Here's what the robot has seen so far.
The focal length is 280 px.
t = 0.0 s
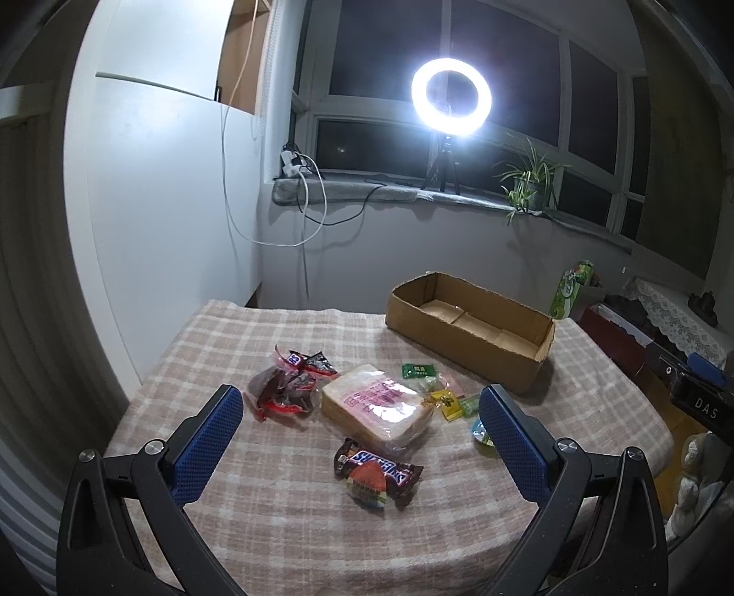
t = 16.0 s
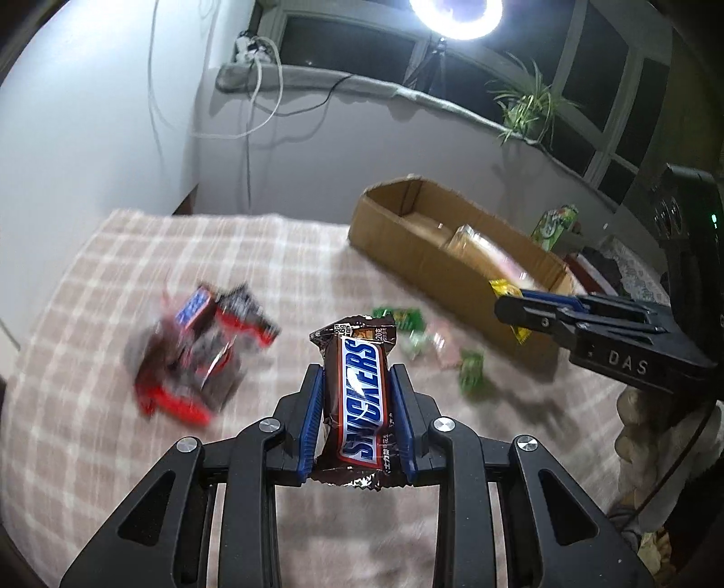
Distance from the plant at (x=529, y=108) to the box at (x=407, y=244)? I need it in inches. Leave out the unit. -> 26.5
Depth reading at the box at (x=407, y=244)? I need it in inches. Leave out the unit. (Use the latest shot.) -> 10.0
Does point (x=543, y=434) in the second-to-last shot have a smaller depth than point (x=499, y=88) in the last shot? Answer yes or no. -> Yes.
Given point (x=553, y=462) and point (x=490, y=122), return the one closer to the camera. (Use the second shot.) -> point (x=553, y=462)
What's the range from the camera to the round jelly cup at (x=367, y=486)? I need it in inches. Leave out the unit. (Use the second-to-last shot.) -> 7.7
